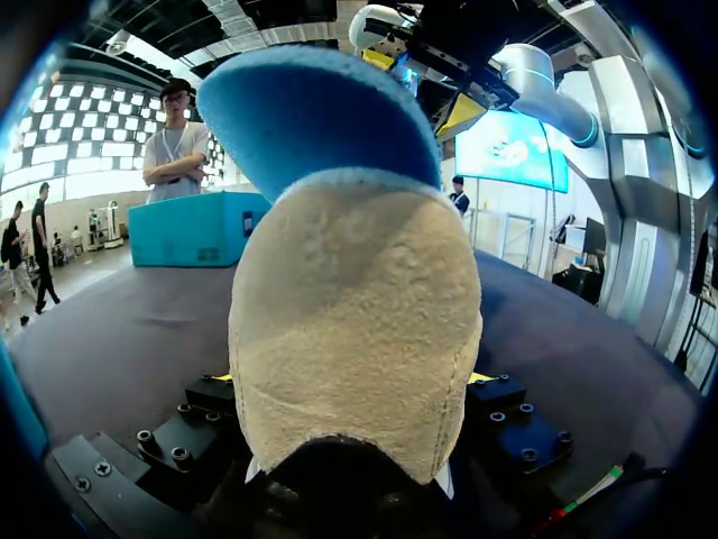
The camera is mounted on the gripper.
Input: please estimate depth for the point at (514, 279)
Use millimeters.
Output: I'd estimate 396mm.
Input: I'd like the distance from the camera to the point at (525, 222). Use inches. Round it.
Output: 106in, roughly.
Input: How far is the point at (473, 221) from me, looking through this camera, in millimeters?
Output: About 3422mm from the camera.
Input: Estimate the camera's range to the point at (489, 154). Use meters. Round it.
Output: Roughly 1.53m.
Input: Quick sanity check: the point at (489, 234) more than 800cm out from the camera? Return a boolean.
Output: False
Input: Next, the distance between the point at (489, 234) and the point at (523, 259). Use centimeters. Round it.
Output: Straight line: 69cm.
